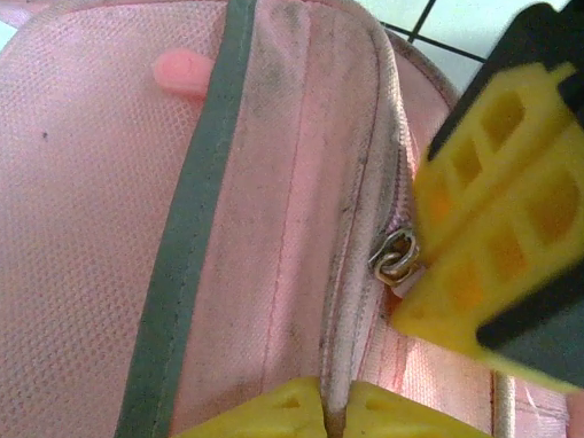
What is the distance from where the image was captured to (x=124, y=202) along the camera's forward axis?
12.2 cm

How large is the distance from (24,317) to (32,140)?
5.4 cm

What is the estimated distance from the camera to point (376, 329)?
9.8 centimetres

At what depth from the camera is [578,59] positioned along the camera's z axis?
0.226 feet

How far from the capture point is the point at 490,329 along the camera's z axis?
73 mm

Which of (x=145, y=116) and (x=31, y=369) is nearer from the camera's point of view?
(x=31, y=369)

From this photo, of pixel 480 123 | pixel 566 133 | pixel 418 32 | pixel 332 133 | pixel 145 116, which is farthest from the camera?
pixel 418 32

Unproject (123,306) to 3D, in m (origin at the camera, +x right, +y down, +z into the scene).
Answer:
(-0.040, 0.021, 0.110)

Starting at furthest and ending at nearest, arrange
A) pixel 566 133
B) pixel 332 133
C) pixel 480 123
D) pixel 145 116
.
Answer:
pixel 145 116 → pixel 332 133 → pixel 480 123 → pixel 566 133

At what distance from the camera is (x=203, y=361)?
0.097 meters

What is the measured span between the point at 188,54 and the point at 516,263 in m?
0.106

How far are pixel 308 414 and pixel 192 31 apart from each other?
0.372ft

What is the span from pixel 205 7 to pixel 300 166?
64 millimetres

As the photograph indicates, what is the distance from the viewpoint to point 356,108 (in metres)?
0.106

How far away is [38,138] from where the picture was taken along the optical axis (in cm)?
13.7

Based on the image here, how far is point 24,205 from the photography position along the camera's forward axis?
12.7 cm

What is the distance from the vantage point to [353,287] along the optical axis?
0.284ft

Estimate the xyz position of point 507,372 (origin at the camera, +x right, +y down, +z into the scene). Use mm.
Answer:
(39, 28, 79)

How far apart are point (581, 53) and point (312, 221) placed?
6.0cm

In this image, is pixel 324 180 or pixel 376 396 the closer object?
pixel 376 396

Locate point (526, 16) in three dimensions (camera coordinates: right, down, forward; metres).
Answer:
(0.043, -0.037, 0.083)

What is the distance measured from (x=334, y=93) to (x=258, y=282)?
5.0cm

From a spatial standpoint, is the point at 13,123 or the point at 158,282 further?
the point at 13,123
